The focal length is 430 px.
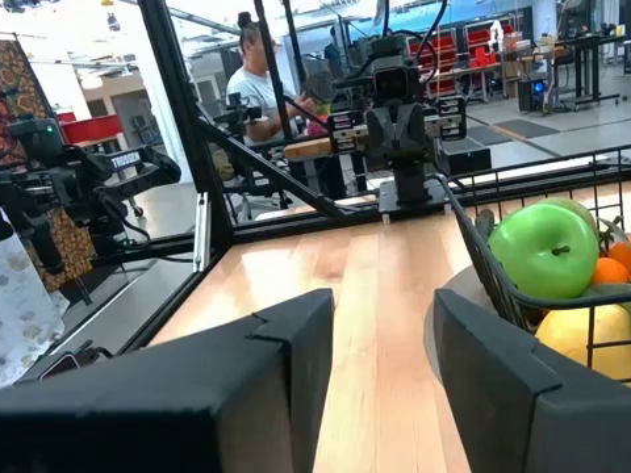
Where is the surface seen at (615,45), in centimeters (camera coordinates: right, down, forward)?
(359.1, -228.8, 478.2)

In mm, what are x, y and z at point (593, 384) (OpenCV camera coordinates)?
(41, 22, 59)

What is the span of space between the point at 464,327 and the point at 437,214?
0.657 metres

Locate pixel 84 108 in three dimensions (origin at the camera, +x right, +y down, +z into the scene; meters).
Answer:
(-2.304, -1.288, 4.448)

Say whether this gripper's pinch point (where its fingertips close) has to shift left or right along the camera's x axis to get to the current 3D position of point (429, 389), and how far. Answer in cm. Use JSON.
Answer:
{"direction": "right", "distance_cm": 7.2}

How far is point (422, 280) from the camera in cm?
50.3

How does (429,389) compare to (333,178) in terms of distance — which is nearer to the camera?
(429,389)

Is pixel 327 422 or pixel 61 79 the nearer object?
pixel 327 422

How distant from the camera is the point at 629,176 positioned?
2.174 ft

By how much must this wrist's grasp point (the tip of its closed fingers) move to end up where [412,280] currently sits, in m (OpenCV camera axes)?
(0.099, 0.035, 0.401)

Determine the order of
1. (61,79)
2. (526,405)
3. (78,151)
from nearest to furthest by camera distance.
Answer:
1. (526,405)
2. (78,151)
3. (61,79)

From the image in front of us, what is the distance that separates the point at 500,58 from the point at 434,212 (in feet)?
15.912

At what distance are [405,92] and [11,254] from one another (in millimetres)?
2336

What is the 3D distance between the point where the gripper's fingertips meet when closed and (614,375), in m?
0.216

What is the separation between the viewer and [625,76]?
15.790ft

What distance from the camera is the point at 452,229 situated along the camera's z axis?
2.098 ft

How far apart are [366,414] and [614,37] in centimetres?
585.5

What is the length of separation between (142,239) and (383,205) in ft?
1.642

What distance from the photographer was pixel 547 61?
15.225 feet

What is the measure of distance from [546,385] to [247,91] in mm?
2356

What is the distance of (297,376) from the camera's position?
0.210 ft

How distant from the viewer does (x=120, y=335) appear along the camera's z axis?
21.03 inches

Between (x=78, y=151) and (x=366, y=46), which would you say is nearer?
(x=366, y=46)

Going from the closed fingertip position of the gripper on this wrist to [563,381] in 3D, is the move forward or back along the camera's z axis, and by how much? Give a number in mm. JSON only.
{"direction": "back", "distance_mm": 48}

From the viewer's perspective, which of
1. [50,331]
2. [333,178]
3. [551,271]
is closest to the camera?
[551,271]

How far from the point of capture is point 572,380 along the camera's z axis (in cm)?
6.0

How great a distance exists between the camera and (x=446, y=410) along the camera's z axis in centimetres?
30.8
